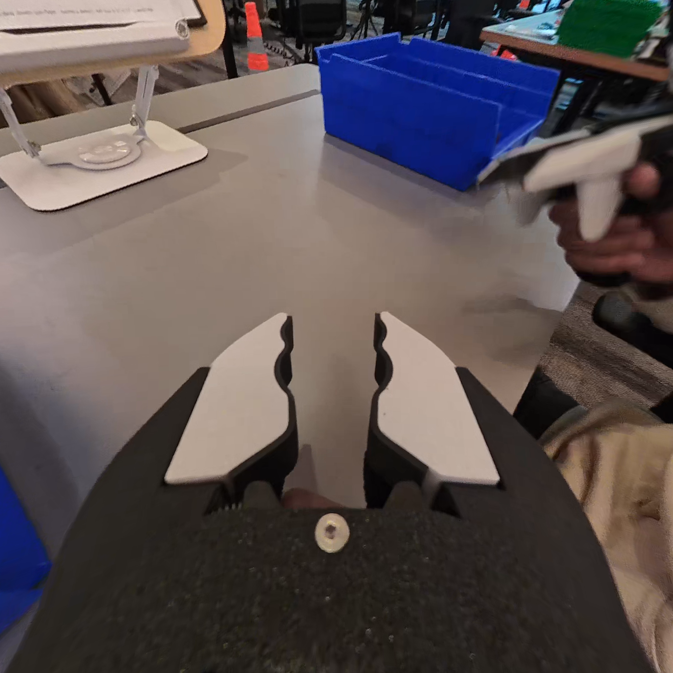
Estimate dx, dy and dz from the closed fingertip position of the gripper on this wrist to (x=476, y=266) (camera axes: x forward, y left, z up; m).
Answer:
(0.164, -0.154, 0.067)

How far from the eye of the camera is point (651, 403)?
3.416 ft

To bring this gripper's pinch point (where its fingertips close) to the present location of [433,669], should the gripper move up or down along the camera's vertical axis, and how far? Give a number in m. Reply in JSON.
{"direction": "down", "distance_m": 0.052}

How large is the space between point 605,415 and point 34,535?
50.9 cm

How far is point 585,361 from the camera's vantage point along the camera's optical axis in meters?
1.136

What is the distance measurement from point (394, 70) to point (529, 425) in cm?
63.9

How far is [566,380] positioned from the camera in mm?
1080

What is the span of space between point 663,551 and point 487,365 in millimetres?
179

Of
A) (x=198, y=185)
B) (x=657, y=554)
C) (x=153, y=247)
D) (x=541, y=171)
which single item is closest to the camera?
(x=541, y=171)

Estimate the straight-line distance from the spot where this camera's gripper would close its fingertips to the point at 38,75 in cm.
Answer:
35.2

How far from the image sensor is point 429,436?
7.0 cm

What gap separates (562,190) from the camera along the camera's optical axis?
0.222 metres

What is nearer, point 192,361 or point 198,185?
point 192,361

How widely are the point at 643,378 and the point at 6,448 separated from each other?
1686 millimetres

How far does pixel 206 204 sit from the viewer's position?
0.344 meters

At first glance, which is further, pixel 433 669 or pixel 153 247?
pixel 153 247

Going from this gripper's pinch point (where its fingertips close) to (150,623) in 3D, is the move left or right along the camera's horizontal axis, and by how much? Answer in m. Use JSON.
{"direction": "left", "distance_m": 0.025}

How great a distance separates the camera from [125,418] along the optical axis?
7.65 inches

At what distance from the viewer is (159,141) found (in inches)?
16.62

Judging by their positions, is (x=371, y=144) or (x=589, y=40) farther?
(x=589, y=40)

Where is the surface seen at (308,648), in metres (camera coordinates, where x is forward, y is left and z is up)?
(0.038, 0.004, -0.042)

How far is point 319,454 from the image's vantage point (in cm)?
18.8

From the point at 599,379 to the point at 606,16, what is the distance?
1.326 meters

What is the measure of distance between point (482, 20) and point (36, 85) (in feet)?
6.914

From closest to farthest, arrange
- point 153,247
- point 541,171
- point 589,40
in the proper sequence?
point 541,171 → point 153,247 → point 589,40

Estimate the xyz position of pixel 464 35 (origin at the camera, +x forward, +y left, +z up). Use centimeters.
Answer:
(157.5, -71.5, 167.7)

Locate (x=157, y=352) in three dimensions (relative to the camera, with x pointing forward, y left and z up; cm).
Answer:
(22.5, 14.2, -1.3)
